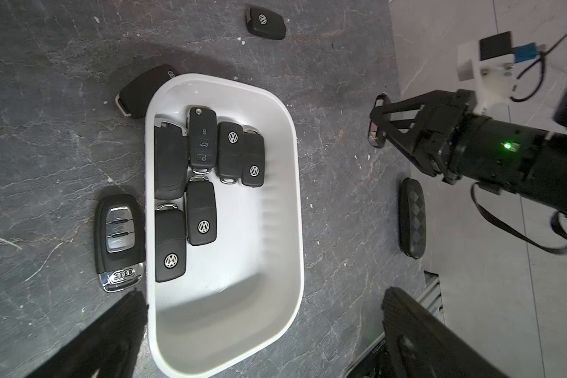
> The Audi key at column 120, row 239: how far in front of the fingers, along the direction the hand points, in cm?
10.8 cm
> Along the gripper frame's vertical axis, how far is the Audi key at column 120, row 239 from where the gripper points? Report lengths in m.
0.066 m down
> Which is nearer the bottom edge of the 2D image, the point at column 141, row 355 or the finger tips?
the point at column 141, row 355
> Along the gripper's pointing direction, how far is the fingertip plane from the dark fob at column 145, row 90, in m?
0.183 m
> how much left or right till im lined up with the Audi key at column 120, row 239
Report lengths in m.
0.129 m left
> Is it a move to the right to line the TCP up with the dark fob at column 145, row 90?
no
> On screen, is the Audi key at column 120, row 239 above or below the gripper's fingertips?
above
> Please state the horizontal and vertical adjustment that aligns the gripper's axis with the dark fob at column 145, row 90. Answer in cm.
11.5 cm left; 4.2 cm up
